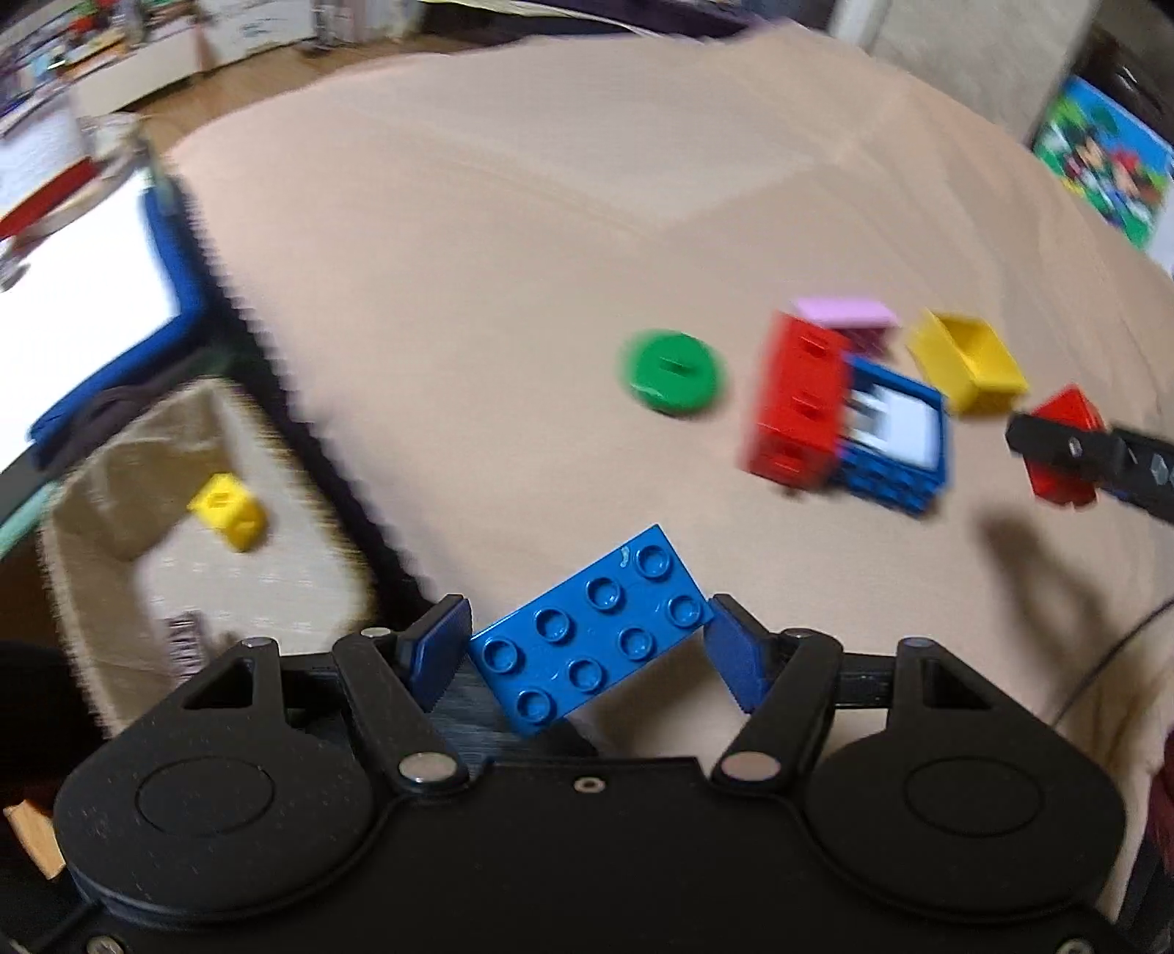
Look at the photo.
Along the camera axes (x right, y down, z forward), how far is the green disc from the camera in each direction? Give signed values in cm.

3.9, -5.1, 25.9

